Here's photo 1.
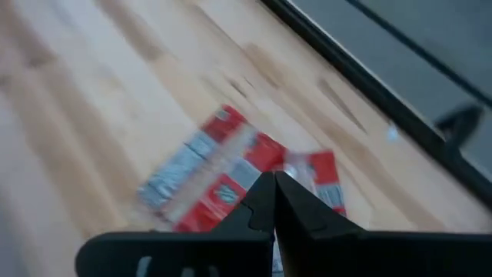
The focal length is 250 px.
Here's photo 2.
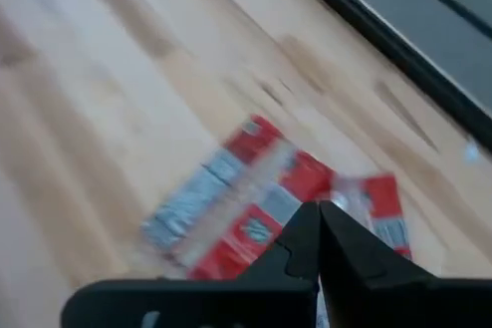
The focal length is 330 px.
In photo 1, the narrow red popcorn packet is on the left.
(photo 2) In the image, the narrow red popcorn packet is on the left.
